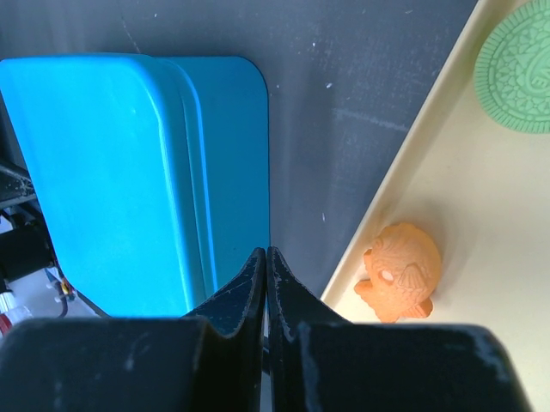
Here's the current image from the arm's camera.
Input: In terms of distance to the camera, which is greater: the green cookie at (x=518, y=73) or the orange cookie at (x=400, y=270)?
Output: orange cookie
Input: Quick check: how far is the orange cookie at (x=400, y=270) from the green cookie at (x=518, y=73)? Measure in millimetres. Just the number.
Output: 90
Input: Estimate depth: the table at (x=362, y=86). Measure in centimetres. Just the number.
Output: 15.7
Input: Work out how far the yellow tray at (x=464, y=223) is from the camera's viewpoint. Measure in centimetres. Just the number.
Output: 14.9
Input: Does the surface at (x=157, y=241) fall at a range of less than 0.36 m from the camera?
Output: Yes
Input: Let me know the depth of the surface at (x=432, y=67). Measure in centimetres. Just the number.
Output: 13.8
